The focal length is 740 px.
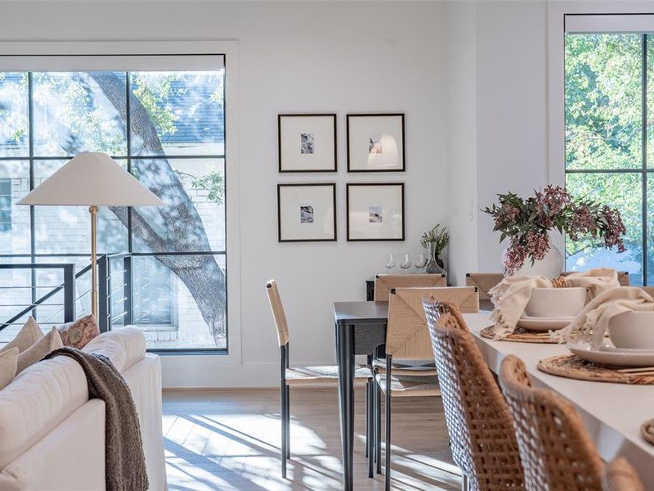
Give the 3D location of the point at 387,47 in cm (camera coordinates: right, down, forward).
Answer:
(47, -156, 583)

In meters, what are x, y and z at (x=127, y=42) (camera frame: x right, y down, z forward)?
(-1.55, -1.57, 5.77)

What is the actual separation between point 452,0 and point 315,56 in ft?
3.70

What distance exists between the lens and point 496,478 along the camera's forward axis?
1399 mm

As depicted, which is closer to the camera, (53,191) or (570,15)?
(53,191)

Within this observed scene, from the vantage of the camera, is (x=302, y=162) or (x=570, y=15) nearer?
(x=570, y=15)

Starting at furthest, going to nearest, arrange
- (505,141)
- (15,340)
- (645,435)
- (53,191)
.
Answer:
(505,141), (53,191), (15,340), (645,435)

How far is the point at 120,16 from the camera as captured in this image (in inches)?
228

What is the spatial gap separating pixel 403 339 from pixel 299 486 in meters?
0.88

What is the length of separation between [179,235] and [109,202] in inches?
92.7

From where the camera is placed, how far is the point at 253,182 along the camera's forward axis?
5802 millimetres

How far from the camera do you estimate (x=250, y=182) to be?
580 centimetres

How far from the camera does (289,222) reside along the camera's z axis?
582cm

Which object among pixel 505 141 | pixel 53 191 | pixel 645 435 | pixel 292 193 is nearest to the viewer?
pixel 645 435

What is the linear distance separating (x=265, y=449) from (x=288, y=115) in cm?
272

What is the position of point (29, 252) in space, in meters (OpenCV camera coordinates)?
(-2.34, 0.05, 5.84)

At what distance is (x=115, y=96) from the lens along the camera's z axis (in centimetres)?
587

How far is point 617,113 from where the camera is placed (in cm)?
504

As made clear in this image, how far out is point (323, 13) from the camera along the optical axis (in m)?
5.80

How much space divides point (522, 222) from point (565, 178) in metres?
1.66

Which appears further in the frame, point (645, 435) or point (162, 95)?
point (162, 95)

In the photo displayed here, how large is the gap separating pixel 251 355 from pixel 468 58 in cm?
277

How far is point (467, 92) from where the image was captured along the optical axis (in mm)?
5041
